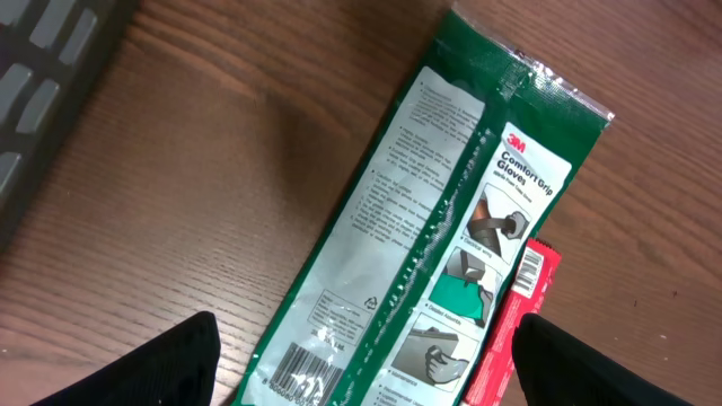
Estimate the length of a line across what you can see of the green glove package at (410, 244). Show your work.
True span ≈ 12.4 cm
Edges: (339, 205), (501, 295)
Apparent span = √((501 − 339)² + (295 − 205)²) = 185 px
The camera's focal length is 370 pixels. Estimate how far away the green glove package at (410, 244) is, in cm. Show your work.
Distance from the camera = focal length × true span ÷ apparent span = 370 × 12.4 ÷ 185 = 24.8 cm
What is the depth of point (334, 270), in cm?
22.5
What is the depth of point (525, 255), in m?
0.256
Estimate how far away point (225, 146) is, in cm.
22.7
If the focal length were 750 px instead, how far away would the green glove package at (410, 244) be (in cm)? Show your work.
Distance from the camera = focal length × true span ÷ apparent span = 750 × 12.4 ÷ 185 = 50.3 cm
